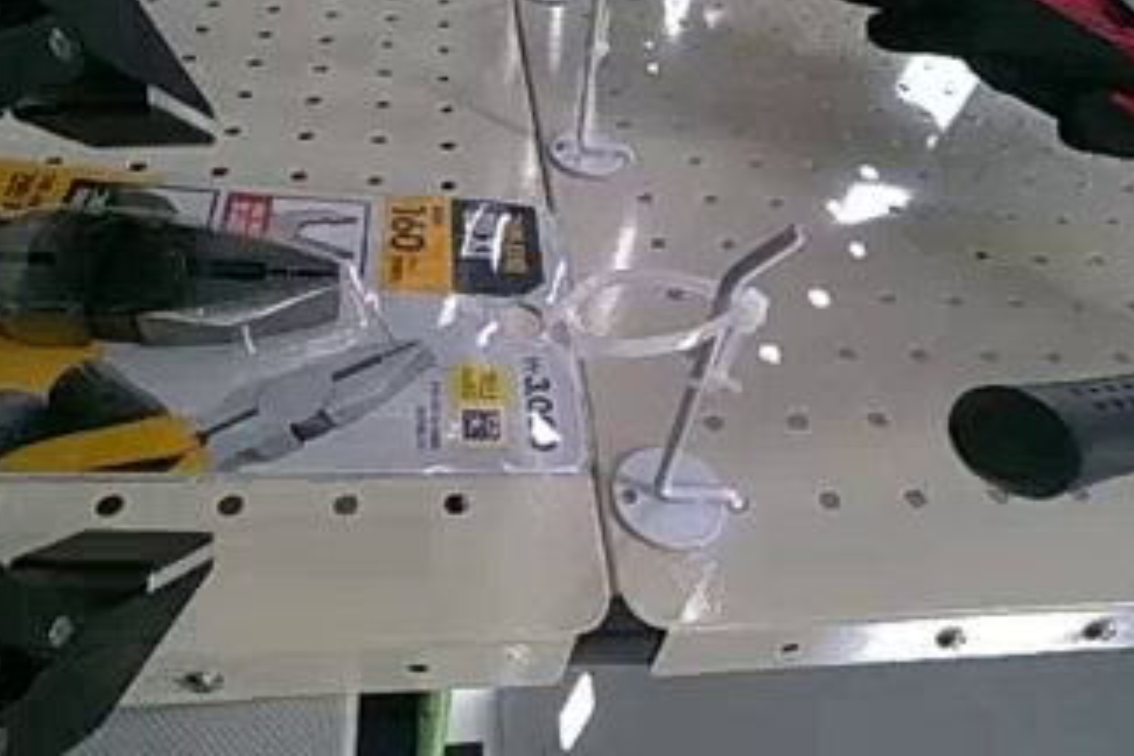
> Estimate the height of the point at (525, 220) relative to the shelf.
76 mm
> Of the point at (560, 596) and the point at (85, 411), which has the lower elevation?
The point at (560, 596)
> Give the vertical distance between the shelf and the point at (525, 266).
75 mm
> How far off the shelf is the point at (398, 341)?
74 mm
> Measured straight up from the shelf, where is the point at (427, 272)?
75 mm
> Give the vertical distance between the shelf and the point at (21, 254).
87 mm
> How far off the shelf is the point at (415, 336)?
74 mm
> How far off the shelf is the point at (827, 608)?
0 mm
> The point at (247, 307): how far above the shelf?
83 mm
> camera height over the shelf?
181 mm
